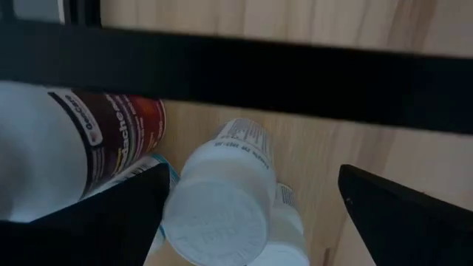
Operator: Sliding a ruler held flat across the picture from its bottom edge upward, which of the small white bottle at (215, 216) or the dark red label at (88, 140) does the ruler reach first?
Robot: The small white bottle.
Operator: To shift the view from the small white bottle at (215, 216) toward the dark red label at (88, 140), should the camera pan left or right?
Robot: Left.
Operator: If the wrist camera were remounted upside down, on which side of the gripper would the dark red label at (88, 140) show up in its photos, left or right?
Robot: Right.
